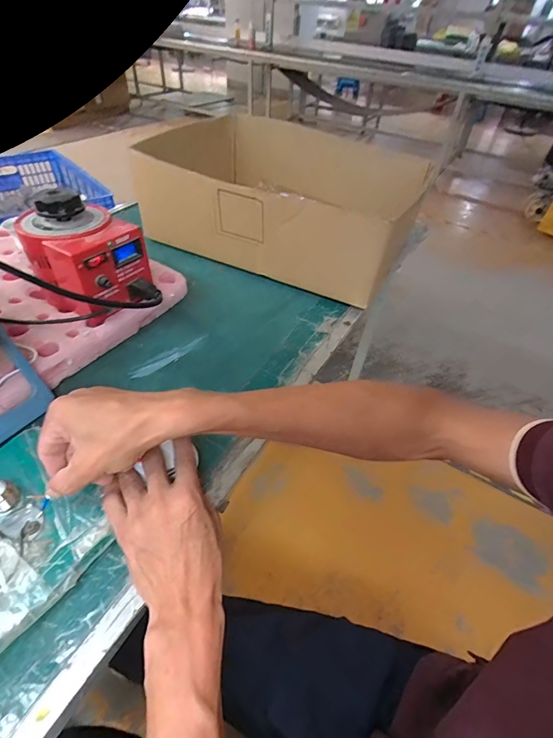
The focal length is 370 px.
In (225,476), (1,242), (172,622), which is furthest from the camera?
(1,242)

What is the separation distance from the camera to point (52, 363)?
1.460ft

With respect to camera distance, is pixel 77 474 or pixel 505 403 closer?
pixel 77 474

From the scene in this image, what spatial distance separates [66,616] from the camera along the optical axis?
0.988ft

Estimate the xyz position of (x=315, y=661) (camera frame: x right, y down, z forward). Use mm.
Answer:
(46, 345, 438)

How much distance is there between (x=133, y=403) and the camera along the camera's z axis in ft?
0.990

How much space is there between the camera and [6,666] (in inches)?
10.95

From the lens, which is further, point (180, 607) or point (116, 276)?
point (116, 276)

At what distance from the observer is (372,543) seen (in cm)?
101.5

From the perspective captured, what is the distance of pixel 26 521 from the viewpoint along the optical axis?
0.331m

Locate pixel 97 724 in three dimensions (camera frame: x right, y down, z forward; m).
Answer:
(-0.203, 0.402, 0.419)

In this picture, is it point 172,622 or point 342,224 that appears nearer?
point 172,622

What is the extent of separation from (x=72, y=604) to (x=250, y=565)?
77.7 centimetres

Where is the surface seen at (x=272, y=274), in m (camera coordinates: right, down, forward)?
(-0.007, -0.169, 0.658)

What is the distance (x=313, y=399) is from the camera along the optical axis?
309mm

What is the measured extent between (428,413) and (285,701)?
37.2 centimetres

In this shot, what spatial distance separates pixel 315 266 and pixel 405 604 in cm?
87.9

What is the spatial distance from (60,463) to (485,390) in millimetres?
1662

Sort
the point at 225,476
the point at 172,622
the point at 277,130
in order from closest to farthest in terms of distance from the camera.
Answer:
1. the point at 172,622
2. the point at 225,476
3. the point at 277,130

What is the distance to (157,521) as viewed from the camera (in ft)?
0.985

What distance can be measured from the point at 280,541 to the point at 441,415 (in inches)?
33.06

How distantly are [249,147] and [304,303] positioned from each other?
1.608ft

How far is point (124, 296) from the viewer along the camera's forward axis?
0.514m
